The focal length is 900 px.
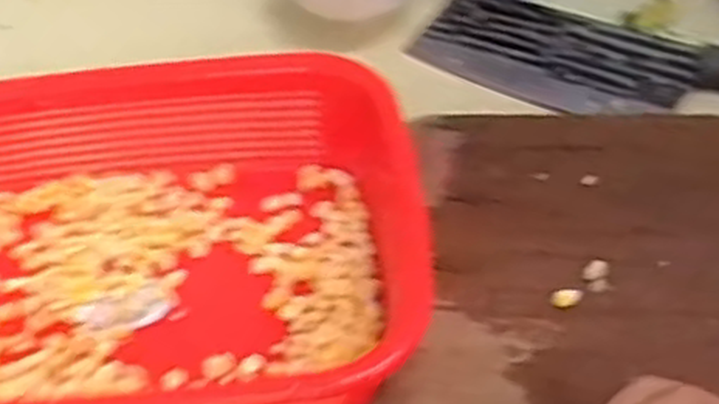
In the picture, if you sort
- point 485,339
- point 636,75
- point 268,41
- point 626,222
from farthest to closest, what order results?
point 268,41 → point 636,75 → point 626,222 → point 485,339

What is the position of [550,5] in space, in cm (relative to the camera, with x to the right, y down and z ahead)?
(14.2, -14.8, 70.5)

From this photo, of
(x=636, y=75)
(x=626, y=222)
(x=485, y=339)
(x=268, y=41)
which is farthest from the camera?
(x=268, y=41)

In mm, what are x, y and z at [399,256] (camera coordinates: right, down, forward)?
(22, 31, 527)

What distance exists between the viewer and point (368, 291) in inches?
20.41

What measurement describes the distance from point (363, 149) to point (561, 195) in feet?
0.406

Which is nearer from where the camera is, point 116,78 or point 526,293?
point 526,293

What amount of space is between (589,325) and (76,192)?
1.069 ft

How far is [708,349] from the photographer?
47.7 cm

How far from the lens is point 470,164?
1.836ft

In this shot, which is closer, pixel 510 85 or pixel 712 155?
pixel 712 155

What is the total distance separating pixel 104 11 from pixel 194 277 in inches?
12.30

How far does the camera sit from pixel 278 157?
0.595m

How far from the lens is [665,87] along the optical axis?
62.7 centimetres

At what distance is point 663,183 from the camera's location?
1.814 ft

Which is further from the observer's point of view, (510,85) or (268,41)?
(268,41)

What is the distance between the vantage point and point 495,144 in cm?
57.0

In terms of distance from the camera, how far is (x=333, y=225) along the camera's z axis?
0.557 meters

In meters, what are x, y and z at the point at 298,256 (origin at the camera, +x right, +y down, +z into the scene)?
(-0.037, 0.032, 0.538)

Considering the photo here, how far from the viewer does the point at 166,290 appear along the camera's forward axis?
0.527 metres

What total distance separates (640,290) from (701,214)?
0.239 ft

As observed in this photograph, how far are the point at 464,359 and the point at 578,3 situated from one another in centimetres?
33.6

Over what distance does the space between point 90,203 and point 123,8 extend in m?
0.226
